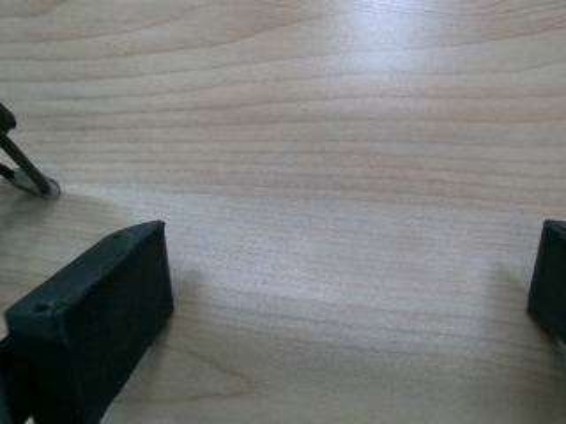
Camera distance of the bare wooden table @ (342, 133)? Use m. 0.112
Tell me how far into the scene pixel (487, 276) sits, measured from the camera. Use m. 0.087
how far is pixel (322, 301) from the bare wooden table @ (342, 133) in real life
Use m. 0.050
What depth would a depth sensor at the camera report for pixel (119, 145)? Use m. 0.117
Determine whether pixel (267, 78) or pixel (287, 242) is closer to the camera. pixel (287, 242)
